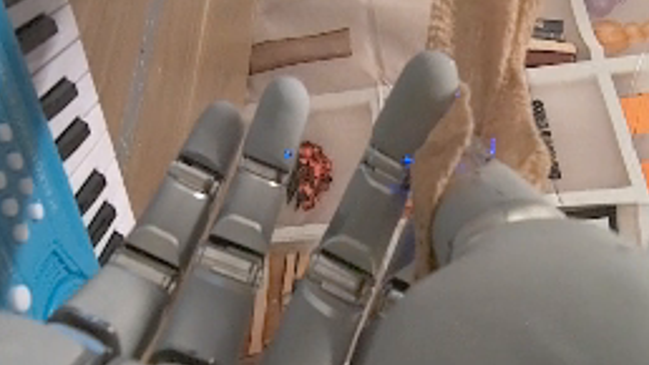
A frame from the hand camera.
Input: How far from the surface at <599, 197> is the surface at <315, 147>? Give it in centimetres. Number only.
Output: 35
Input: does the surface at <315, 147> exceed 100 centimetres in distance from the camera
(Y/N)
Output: N
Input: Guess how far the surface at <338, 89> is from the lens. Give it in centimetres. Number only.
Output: 80
